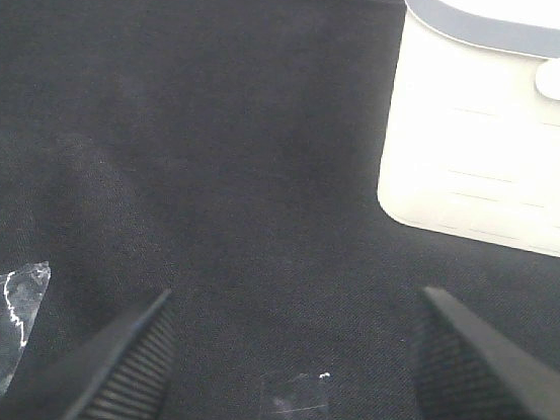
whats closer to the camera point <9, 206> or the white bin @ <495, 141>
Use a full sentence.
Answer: In the depth comparison of point <9, 206> and the white bin @ <495, 141>, the closer one is the white bin @ <495, 141>.
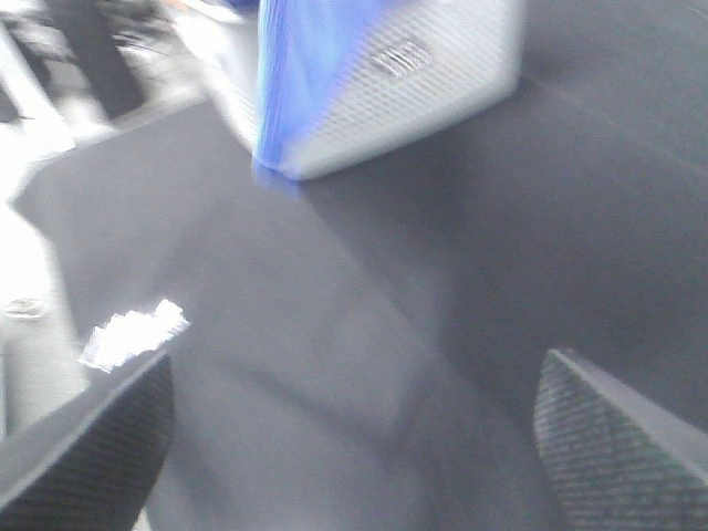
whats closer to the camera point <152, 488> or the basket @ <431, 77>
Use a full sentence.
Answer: In the depth comparison of point <152, 488> and the basket @ <431, 77>, the closer one is point <152, 488>.
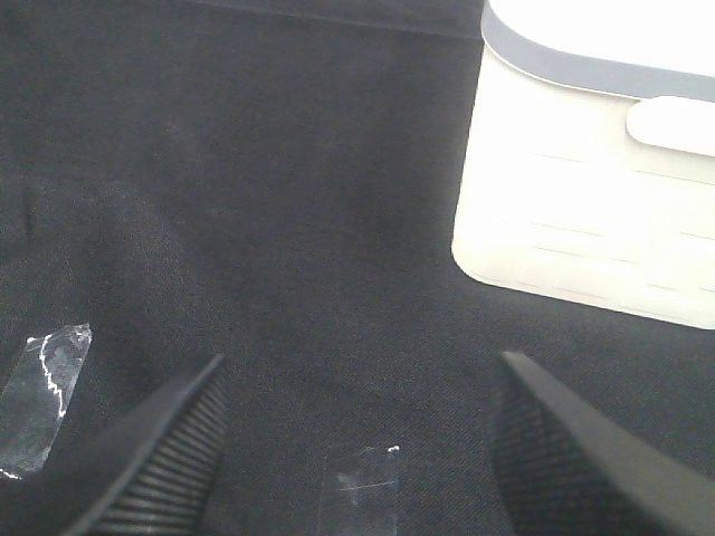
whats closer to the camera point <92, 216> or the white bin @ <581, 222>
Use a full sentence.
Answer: In the depth comparison of point <92, 216> and the white bin @ <581, 222>, the closer one is the white bin @ <581, 222>.
